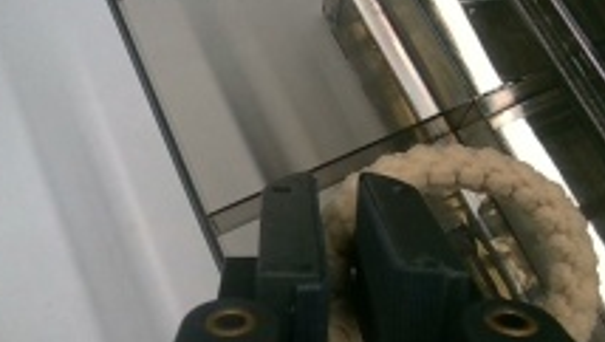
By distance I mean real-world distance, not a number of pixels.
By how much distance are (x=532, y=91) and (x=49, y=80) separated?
17.3cm

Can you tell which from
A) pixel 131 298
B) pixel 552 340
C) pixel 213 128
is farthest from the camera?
pixel 213 128

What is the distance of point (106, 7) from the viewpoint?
0.243m

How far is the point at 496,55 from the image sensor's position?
15.0 cm

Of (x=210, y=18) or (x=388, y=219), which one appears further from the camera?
(x=210, y=18)

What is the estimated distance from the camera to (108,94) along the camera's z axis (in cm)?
23.0

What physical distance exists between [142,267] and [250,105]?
0.071 meters

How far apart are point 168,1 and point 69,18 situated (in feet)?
0.129

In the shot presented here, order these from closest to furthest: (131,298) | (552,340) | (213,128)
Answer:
(552,340)
(131,298)
(213,128)

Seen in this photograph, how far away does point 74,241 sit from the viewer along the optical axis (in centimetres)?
21.1

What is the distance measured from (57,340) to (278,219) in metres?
0.144

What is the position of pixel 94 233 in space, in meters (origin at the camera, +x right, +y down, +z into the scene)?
(-0.073, 0.022, 0.212)

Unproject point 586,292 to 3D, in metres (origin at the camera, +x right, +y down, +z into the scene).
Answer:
(0.042, 0.018, 0.092)

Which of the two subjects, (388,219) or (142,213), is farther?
(142,213)

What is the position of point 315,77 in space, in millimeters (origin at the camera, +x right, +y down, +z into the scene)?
(5, -36, 237)

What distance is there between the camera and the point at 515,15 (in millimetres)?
132

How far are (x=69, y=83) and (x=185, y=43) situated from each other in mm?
46

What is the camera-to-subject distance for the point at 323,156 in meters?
0.226

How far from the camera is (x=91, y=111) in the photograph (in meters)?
0.227

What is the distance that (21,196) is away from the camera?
215 mm

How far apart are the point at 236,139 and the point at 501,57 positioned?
107mm

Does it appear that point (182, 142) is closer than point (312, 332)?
No

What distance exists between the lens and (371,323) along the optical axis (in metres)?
0.082
